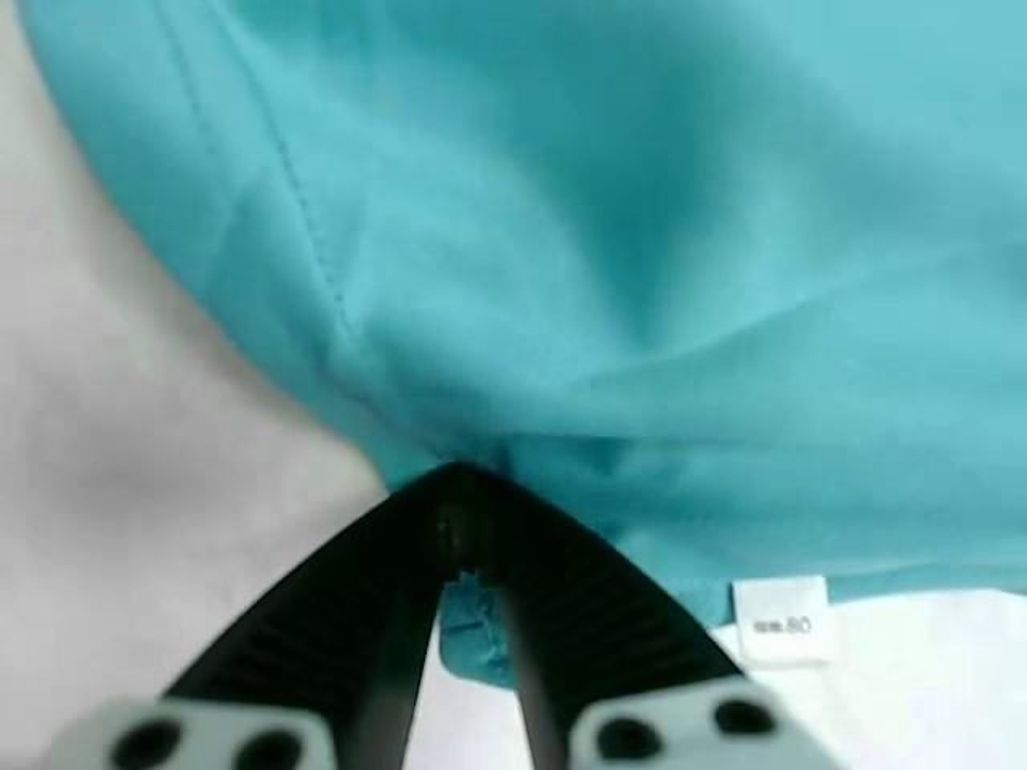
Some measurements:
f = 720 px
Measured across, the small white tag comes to 1.7 centimetres.
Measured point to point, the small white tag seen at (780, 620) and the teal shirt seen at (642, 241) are 7.6 centimetres apart.
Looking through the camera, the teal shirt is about 12.0 centimetres away.
